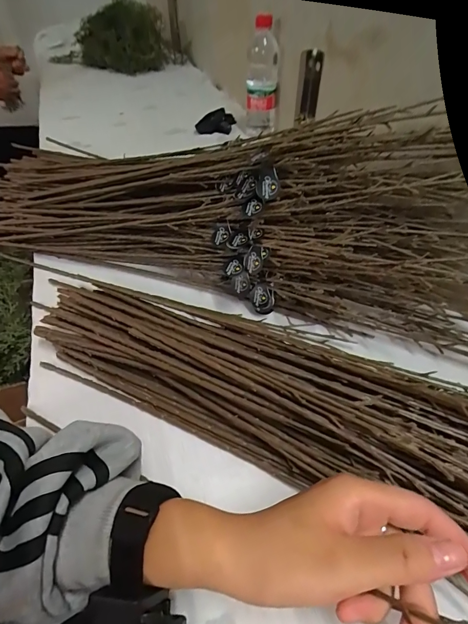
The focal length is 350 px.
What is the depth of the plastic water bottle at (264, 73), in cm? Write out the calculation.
Endpoints: (265, 13), (260, 133)
Real span ≈ 26.3 cm
Apparent span = √((265 − 260)² + (133 − 13)²) = 120 px
Depth = focal length × real span ÷ apparent span = 350 × 26.3 ÷ 120 = 76.7 cm
